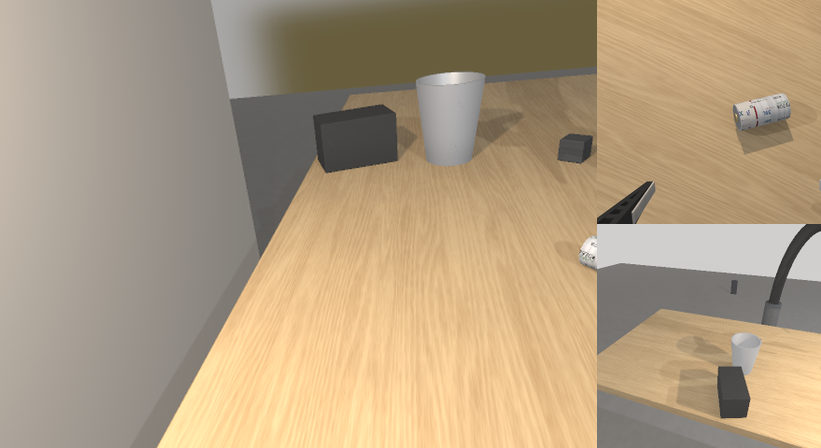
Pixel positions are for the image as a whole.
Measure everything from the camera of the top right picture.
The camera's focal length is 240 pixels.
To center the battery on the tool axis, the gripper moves 23 mm to the right and 22 mm up.
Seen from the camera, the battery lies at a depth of 222 mm.
